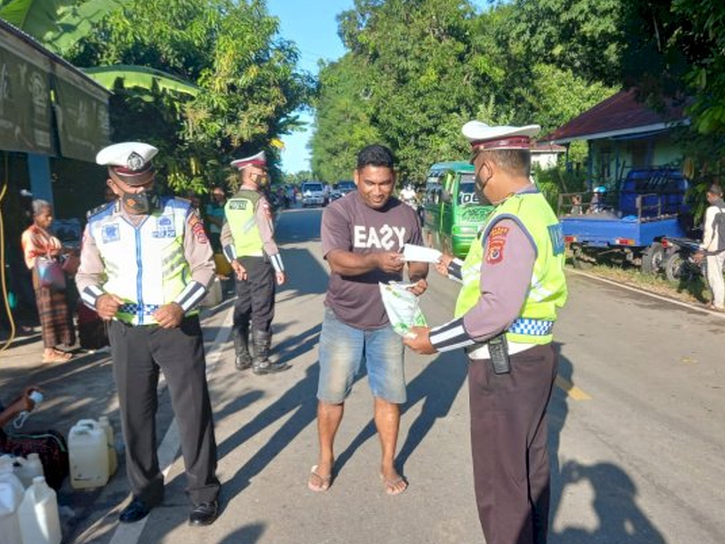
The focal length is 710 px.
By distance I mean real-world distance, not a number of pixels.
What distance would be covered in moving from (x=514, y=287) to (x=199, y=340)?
6.94 ft

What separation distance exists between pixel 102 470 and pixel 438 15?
32.3 m

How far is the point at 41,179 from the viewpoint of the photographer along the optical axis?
33.6 feet

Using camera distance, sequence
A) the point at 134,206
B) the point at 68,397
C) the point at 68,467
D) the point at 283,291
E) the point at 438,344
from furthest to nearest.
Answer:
1. the point at 283,291
2. the point at 68,397
3. the point at 68,467
4. the point at 134,206
5. the point at 438,344

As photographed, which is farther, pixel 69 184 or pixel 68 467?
pixel 69 184

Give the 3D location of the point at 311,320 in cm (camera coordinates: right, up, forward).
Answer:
(-70, -68, 1002)

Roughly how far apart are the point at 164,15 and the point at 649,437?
616 inches

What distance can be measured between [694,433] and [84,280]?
4325 millimetres

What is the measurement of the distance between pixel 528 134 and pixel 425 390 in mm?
3926

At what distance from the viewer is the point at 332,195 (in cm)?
5657

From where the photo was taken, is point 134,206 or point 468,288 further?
point 134,206

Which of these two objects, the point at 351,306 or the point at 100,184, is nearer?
the point at 351,306

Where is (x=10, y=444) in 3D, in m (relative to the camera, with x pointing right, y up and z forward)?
(-2.08, -1.03, 4.34)

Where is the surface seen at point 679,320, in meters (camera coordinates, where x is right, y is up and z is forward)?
(4.43, -0.66, 9.60)

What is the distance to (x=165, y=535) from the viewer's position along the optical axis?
3.83 metres

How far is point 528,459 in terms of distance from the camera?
2931 mm

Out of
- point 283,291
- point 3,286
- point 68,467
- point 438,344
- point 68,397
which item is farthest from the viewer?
point 283,291

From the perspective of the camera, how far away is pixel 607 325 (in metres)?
9.30

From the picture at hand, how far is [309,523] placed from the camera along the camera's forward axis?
12.8 ft

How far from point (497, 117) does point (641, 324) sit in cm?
2401

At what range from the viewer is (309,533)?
12.4 ft

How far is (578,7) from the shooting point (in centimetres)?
1421

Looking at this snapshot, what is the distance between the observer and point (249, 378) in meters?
6.99
